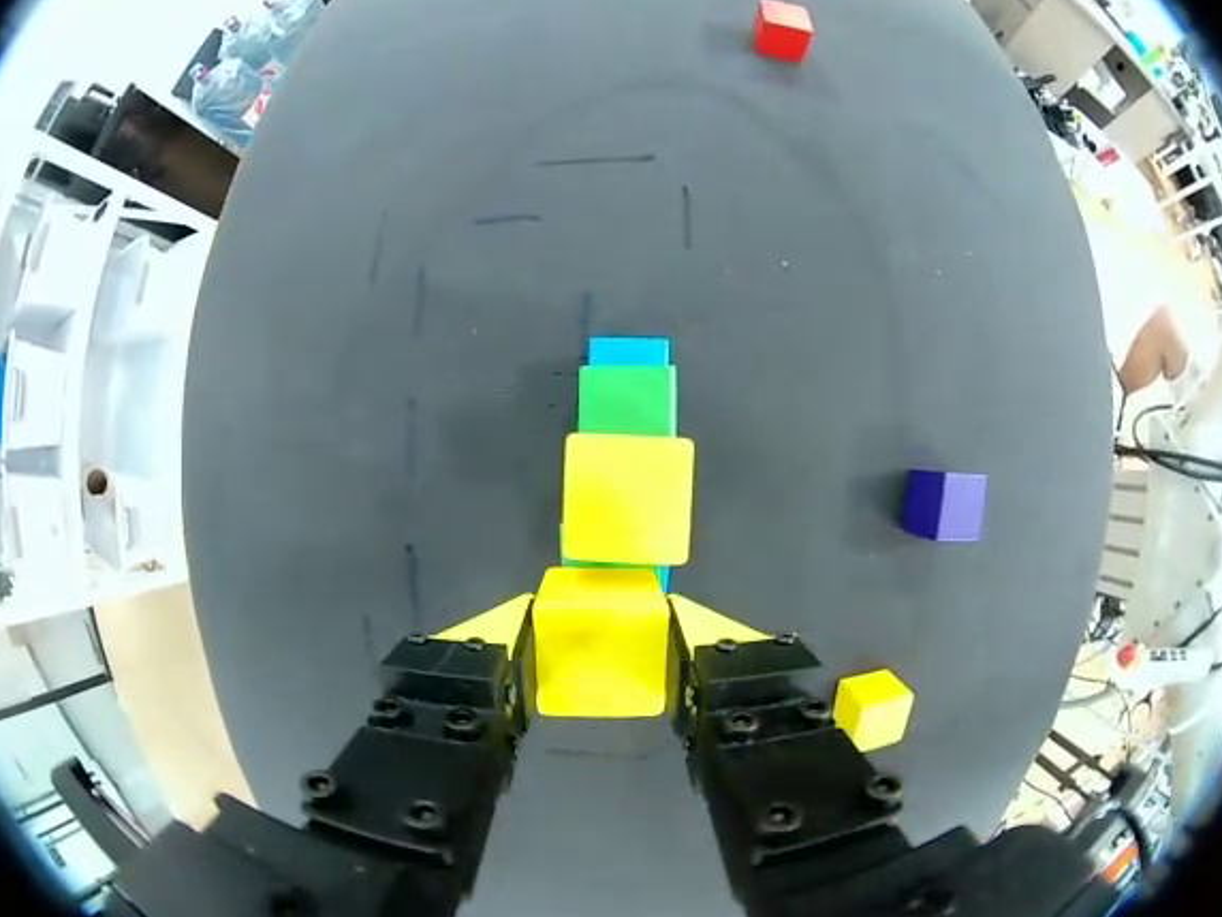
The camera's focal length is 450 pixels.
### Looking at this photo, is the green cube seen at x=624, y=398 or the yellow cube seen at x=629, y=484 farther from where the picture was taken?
The green cube

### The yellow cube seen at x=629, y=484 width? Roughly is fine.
0.03 m

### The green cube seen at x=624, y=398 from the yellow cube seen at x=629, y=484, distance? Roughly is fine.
0.04 m

